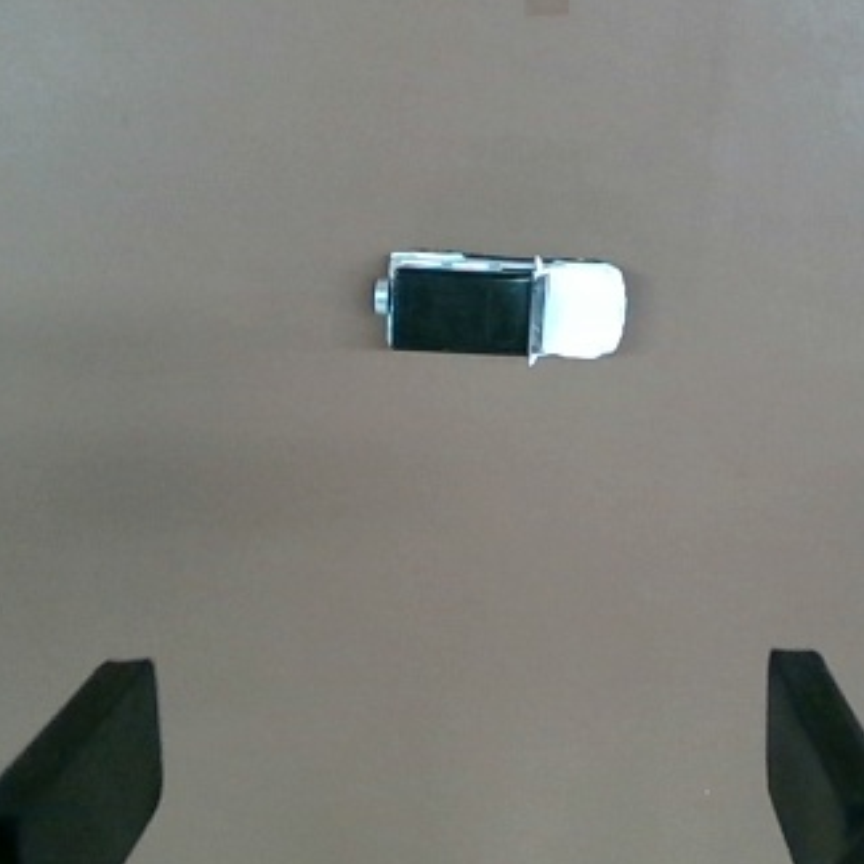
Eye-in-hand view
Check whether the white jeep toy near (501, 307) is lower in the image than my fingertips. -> No.
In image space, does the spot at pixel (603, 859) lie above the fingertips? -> No.
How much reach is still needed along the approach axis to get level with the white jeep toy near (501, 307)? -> Along the tool axis, the white jeep toy near (501, 307) sits beyond the tool tip by 0.363m.
